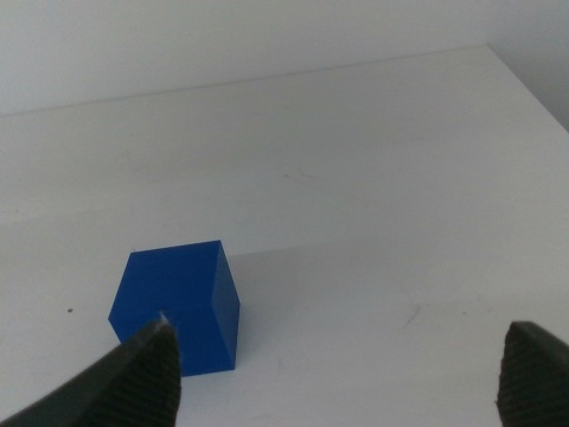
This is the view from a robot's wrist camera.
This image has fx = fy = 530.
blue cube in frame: Y
